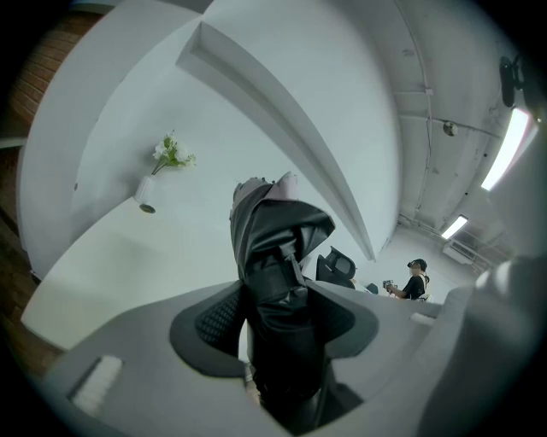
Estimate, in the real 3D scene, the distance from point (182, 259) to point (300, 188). It comes to 778 mm.
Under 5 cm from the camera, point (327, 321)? nope
